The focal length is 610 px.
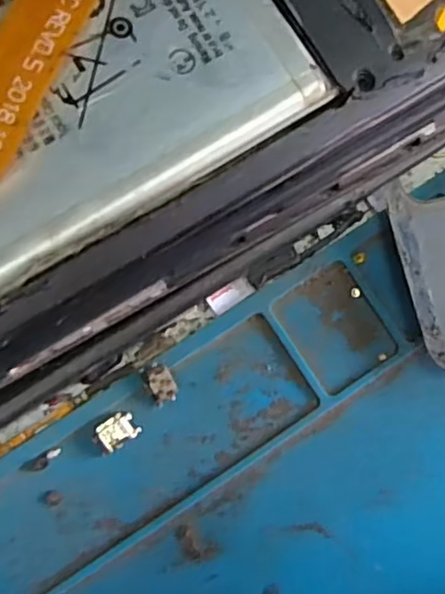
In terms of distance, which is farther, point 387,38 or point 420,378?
point 420,378

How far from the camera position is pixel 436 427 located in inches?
5.65

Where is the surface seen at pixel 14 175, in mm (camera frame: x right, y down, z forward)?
(-26, -15, 83)

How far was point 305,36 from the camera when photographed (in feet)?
0.287

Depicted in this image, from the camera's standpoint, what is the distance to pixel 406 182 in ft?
0.500

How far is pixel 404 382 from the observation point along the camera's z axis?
14.5 cm

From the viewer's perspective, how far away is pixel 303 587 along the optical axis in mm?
141

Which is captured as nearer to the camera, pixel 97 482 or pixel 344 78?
pixel 344 78

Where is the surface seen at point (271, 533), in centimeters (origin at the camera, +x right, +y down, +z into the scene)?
(1.2, 5.7, 14.2)

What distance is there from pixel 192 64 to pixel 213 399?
82 millimetres

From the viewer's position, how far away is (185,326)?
0.488 feet

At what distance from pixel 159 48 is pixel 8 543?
113 millimetres

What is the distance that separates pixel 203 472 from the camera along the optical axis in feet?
0.471

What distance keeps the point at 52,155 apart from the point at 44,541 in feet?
0.318

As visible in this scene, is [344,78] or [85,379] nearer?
[344,78]

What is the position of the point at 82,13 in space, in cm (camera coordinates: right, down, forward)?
(-1.8, -3.8, 8.6)

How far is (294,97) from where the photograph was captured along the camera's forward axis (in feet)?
0.284

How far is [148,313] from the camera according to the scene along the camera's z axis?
0.114m

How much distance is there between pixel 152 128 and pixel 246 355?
0.072 m

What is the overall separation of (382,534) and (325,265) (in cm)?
6.7

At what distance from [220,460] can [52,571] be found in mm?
45
